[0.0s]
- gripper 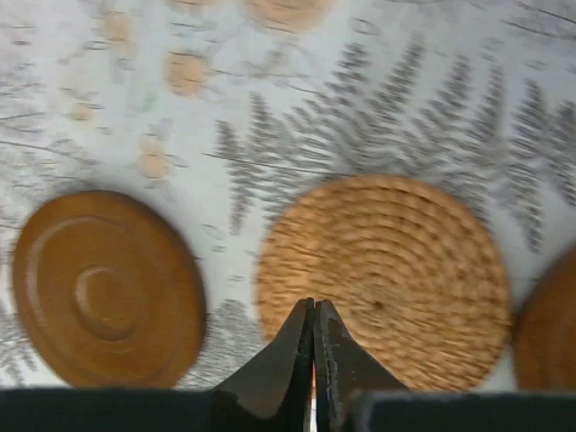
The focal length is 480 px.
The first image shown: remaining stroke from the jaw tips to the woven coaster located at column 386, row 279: 0.033 m
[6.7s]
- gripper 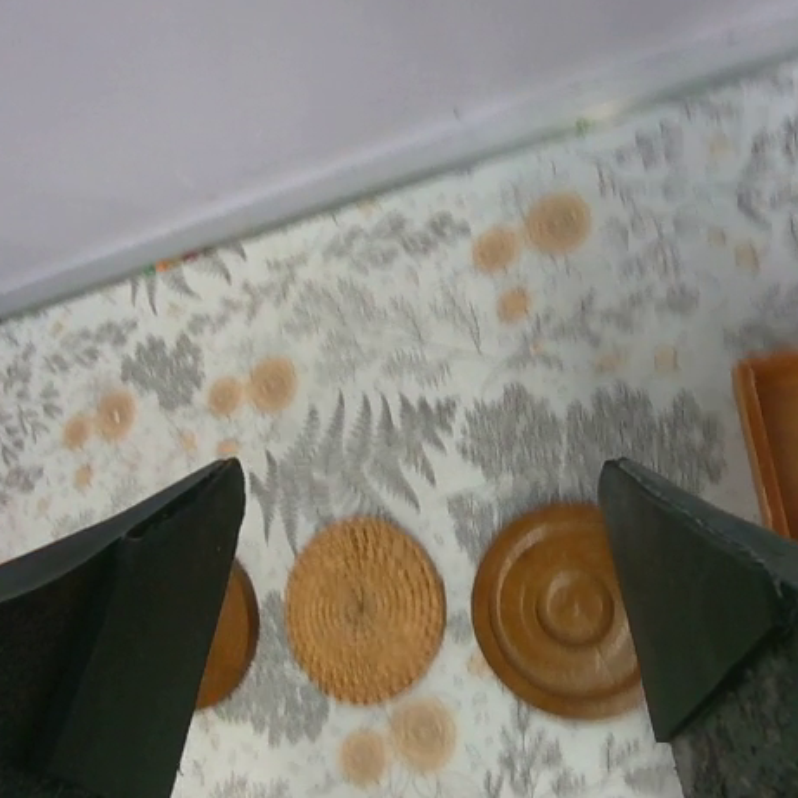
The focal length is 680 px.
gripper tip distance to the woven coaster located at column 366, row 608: 0.274 m
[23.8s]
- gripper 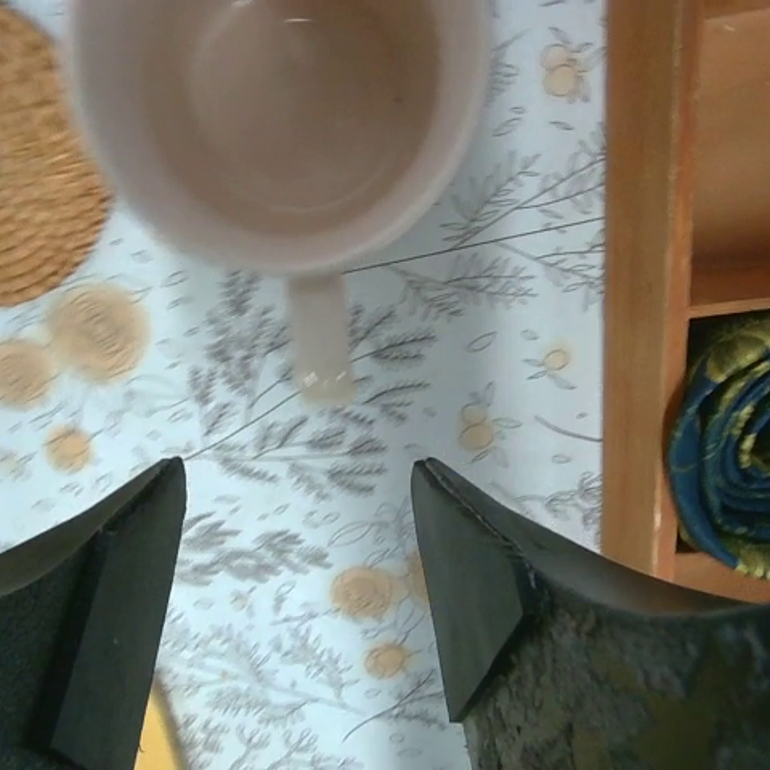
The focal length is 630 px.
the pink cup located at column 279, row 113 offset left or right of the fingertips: left by 0.007 m
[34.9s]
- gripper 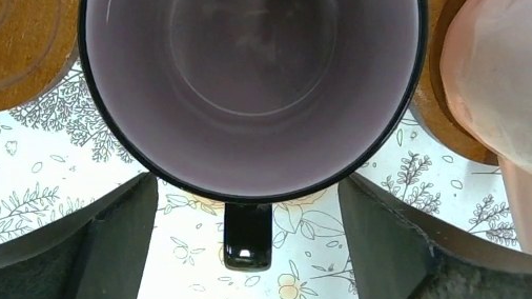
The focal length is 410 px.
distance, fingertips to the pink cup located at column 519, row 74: 0.094 m
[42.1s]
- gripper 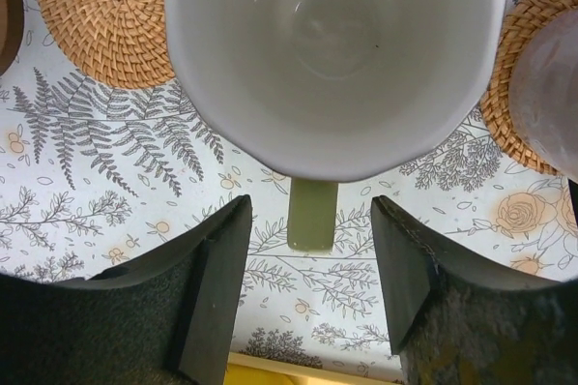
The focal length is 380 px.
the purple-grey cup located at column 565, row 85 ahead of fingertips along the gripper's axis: 0.032 m
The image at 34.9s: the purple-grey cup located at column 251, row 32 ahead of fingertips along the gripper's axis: 0.068 m
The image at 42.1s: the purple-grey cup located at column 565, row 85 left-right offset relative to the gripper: right by 0.097 m
